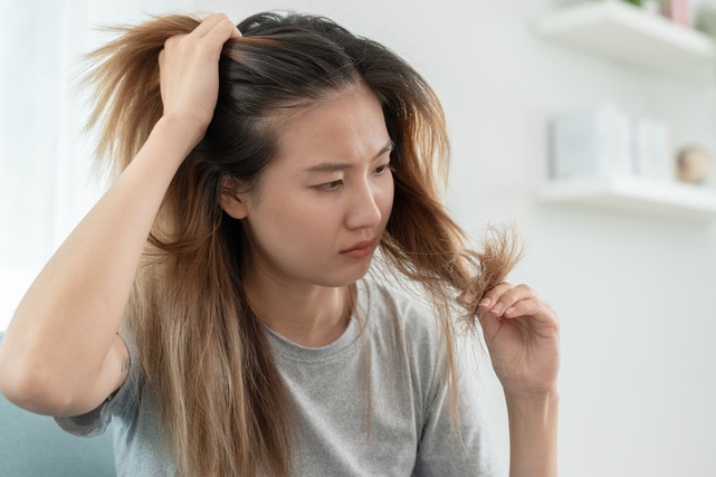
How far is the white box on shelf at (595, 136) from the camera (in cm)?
236.5
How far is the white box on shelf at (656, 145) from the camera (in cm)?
251.6
